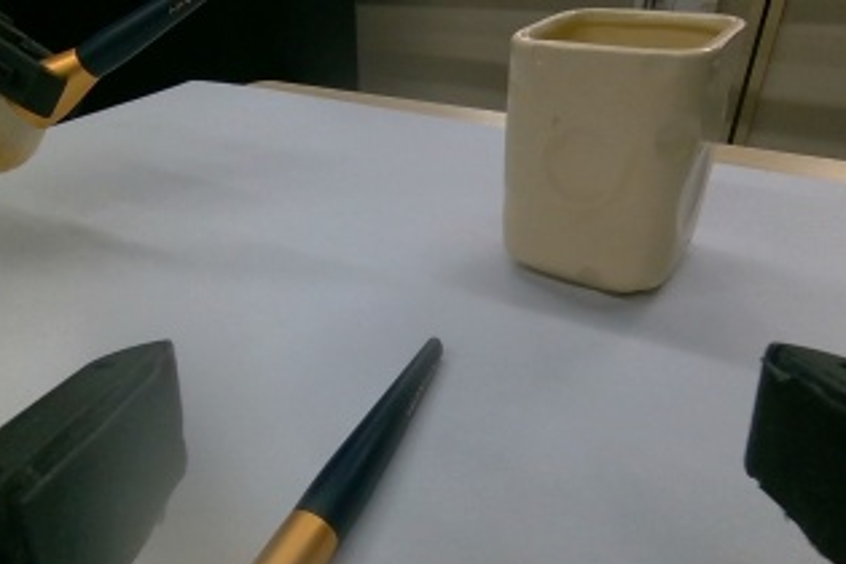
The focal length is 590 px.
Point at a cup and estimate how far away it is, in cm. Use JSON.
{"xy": [619, 71], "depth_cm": 21.7}
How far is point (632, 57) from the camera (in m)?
0.212
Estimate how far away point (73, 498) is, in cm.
6.2
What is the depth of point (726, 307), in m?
0.264
